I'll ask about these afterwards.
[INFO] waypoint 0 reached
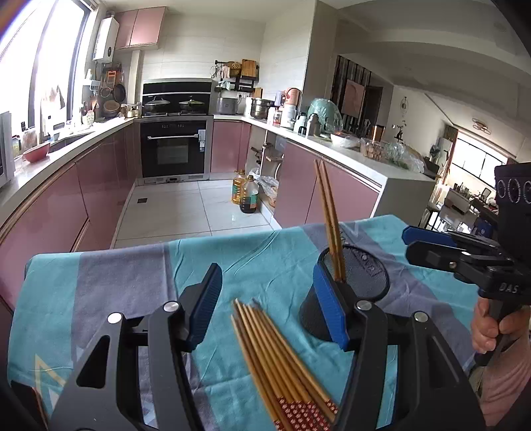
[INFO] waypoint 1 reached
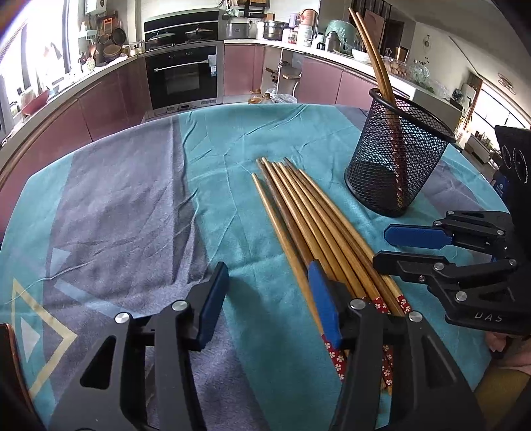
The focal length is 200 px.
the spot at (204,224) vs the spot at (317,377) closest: The spot at (317,377)
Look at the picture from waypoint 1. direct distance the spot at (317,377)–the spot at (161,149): 25 cm
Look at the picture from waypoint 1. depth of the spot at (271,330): 11 cm
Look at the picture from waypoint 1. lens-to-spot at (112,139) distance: 21 cm
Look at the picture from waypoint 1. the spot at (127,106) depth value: 122 cm
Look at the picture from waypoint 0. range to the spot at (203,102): 216 cm
